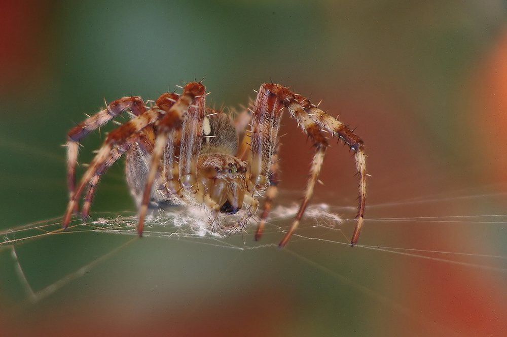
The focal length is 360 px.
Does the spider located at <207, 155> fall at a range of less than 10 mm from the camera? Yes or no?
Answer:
No.
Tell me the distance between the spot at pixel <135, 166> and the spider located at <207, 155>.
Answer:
The estimated distance from the spider located at <207, 155> to the spot at pixel <135, 166> is 6 mm.
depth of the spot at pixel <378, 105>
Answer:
In camera coordinates, the spot at pixel <378, 105> has a depth of 38 mm.
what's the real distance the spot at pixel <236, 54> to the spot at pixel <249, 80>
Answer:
The segment joining the spot at pixel <236, 54> and the spot at pixel <249, 80> has a length of 3 mm.
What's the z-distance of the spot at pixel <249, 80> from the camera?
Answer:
The camera's distance to the spot at pixel <249, 80> comes out to 38 mm.
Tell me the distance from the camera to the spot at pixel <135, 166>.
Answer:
Looking through the camera, the spot at pixel <135, 166> is about 29 mm away.
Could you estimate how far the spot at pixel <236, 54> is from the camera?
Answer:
The spot at pixel <236, 54> is at a depth of 38 mm.
